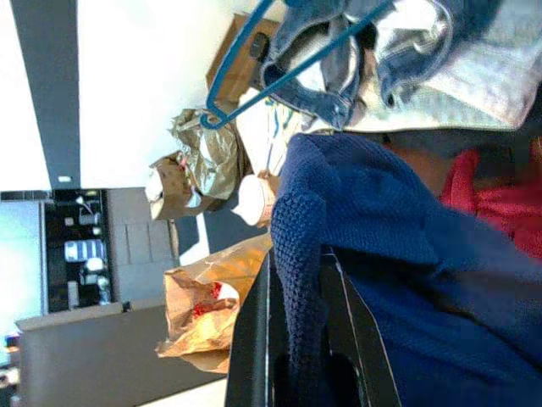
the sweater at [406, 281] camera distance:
4.8 inches
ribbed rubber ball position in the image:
not in view
